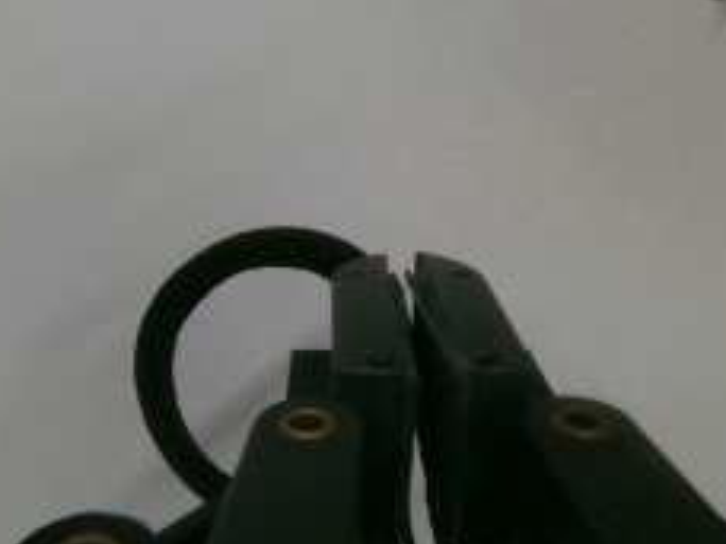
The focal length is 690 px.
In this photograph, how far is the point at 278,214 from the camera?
0.17m

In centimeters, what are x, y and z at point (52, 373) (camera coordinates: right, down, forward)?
(-6.8, 2.2, 14.8)

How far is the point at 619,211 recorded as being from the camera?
0.589ft

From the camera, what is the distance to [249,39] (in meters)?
0.20

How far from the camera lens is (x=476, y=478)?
75mm

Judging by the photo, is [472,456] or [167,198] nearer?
[472,456]

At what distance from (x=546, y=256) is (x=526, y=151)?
31 millimetres

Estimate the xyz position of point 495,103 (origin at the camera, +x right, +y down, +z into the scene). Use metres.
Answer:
(0.036, -0.047, 0.193)

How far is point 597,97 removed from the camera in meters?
0.20

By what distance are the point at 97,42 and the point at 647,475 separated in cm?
18.3

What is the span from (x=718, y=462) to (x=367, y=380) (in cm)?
11.3

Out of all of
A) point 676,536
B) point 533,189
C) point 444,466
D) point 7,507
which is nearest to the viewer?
point 676,536

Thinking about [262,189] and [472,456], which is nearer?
[472,456]

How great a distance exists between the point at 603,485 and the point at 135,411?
0.11 meters

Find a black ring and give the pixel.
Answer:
(179, 310)

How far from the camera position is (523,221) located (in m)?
0.18

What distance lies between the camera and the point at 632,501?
60mm

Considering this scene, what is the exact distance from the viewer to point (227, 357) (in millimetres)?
153
